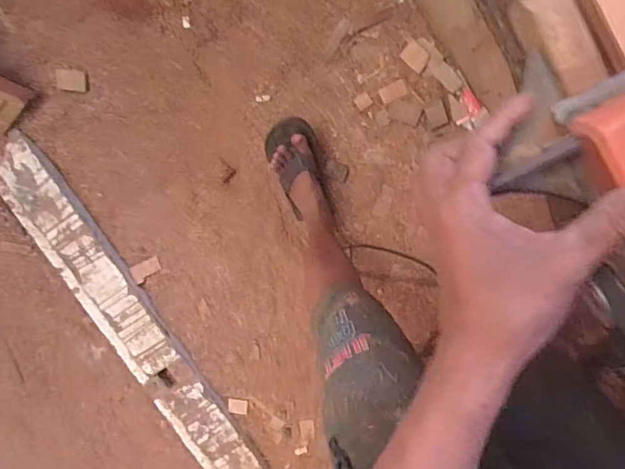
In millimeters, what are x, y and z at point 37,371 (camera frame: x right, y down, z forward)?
(-759, 377, 1355)

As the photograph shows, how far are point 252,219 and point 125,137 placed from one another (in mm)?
374

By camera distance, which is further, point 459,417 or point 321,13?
point 321,13

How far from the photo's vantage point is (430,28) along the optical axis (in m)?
1.086

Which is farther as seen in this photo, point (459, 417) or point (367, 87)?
point (367, 87)

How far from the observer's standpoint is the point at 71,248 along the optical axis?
122.6 cm

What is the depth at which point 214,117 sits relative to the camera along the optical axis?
1.176m

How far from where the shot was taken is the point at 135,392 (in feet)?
4.237

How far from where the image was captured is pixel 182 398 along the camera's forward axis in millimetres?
1236

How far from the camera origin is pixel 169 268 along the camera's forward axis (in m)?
1.235

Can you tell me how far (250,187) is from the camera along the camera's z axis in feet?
3.870

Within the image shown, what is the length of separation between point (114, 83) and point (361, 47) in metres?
0.602

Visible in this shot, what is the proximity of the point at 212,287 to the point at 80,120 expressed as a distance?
52.6 cm

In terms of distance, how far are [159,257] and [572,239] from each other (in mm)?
1111

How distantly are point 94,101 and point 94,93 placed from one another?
1.9 cm

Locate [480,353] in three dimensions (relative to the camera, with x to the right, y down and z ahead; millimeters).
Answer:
(85, 60, 248)

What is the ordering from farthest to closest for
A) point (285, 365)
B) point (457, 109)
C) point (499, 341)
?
1. point (285, 365)
2. point (457, 109)
3. point (499, 341)

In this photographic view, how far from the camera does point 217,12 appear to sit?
115.9 centimetres

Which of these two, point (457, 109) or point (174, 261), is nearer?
point (457, 109)

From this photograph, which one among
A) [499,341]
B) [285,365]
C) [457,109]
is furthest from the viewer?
[285,365]

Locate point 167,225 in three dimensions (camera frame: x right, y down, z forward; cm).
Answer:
(-35.9, -2.2, 121.3)

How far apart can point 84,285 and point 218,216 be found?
393 mm

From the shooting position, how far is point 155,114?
1182 millimetres
